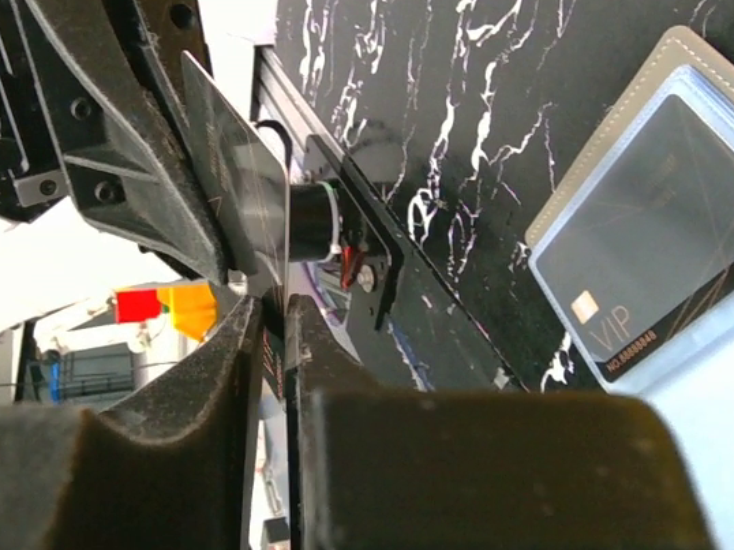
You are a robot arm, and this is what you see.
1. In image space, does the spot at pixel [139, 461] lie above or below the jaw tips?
below
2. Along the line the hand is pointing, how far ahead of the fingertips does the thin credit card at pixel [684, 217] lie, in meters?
0.030
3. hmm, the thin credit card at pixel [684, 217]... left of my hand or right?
right
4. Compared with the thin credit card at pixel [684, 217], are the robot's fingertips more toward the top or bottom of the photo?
bottom
